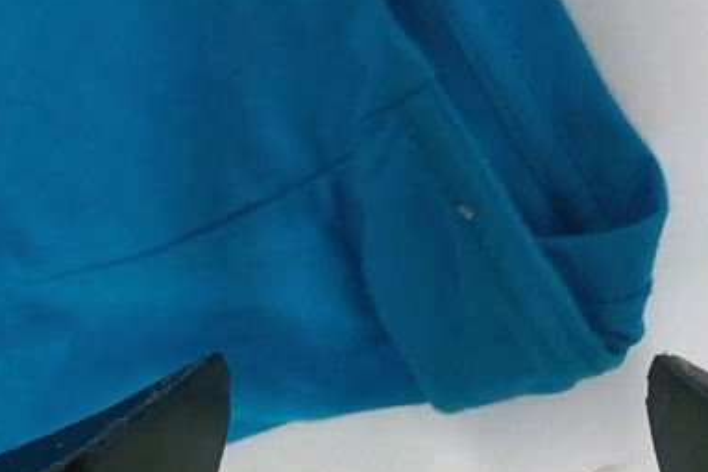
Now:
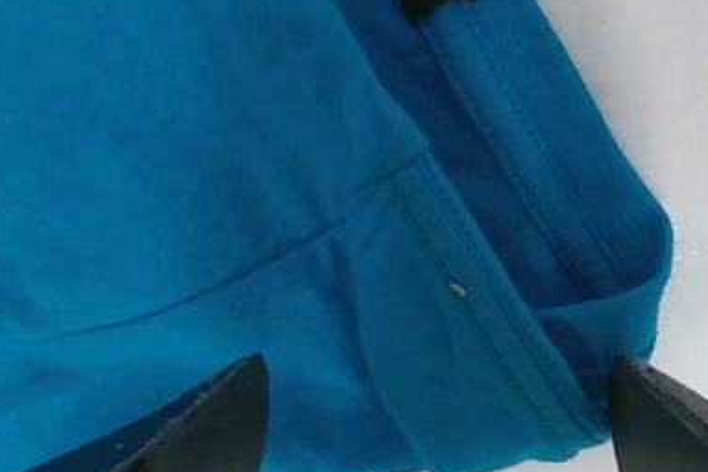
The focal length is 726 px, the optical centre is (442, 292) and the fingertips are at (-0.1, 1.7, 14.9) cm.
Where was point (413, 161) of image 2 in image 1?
[422, 89]
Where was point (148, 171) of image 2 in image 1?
[152, 109]
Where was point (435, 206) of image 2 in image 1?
[443, 132]
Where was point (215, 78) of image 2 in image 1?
[219, 15]
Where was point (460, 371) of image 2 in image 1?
[464, 298]
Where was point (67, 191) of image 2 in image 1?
[71, 123]
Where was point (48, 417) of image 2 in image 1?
[46, 357]
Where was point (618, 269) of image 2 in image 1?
[607, 210]
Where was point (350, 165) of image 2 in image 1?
[360, 93]
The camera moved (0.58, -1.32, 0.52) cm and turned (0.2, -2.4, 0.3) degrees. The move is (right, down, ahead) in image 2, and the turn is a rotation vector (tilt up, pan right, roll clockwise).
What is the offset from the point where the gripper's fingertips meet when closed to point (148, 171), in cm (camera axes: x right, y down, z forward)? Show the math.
Same point in image 1: (152, 109)
Lens distortion: small
Without the rotation = (152, 109) rotated by (-0.2, 2.4, -0.3) degrees = (186, 116)
Disparity in y = 116 - 171 = -55 px
Pixels from centre = 116 - 292 = -176 px
Depth = (focal length * move down - pixels from centre * move ahead) / disparity = (726 * (-1.32) - (-176) * 0.52) / (-55) = (-958.32 - (-91.52)) / (-55) = -866.8 / (-55) = 15.8 cm
Right of the camera = (x - centre x) * depth / focal length = (148 - 442) * 15.8 / 726 = -6.4 cm
Down from the camera = (y - centre y) * depth / focal length = (171 - 292) * 15.8 / 726 = -2.6 cm
Offset = (right, down, depth) - fingertips = (-6.4, -2.6, 15.8) - (-0.1, 1.7, 14.9) = (-6.3, -4.3, 0.9) cm
Between the fingers? no
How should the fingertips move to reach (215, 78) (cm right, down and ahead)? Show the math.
Same point in image 1: (219, 15)
Lens distortion: small
Without the rotation = (219, 15) rotated by (-0.2, 2.4, -0.3) degrees = (251, 22)
Disparity in y = 22 - 78 = -56 px
Pixels from centre = 22 - 292 = -270 px
Depth = (focal length * move down - pixels from centre * move ahead) / disparity = (726 * (-1.32) - (-270) * 0.52) / (-56) = (-958.32 - (-140.4)) / (-56) = -817.92 / (-56) = 14.6 cm
Right of the camera = (x - centre x) * depth / focal length = (215 - 442) * 14.6 / 726 = -4.6 cm
Down from the camera = (y - centre y) * depth / focal length = (78 - 292) * 14.6 / 726 = -4.3 cm
Offset = (right, down, depth) - fingertips = (-4.6, -4.3, 14.6) - (-0.1, 1.7, 14.9) = (-4.5, -6.0, -0.3) cm
Between the fingers? no
